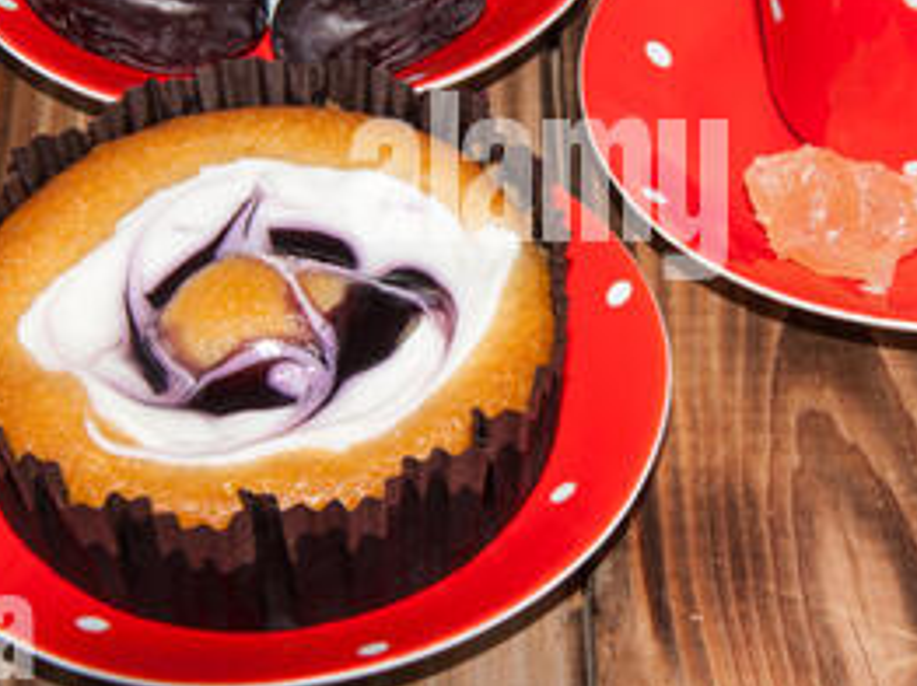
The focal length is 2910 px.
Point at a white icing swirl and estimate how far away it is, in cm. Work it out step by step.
Pixel: (292, 201)
Opposite edges: (29, 351), (516, 257)
Apparent size = sqrt((516 - 29)^2 + (351 - 257)^2) = 496 px
Physical size: about 8.7 cm
Distance from the camera = focal length * physical size / apparent size = 2910 * 8.7 / 496 = 51.0 cm
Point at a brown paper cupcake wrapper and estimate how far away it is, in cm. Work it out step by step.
Pixel: (264, 530)
Opposite edges: (40, 138), (390, 600)
Apparent size = sqrt((390 - 40)^2 + (600 - 138)^2) = 580 px
Physical size: about 9.6 cm
Distance from the camera = focal length * physical size / apparent size = 2910 * 9.6 / 580 = 48.2 cm
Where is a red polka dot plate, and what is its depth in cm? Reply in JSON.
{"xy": [313, 652], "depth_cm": 48.4}
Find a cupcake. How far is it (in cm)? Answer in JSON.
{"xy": [257, 348], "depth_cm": 49.2}
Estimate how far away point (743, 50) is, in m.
0.58
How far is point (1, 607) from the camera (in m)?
0.49
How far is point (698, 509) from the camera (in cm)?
52.6
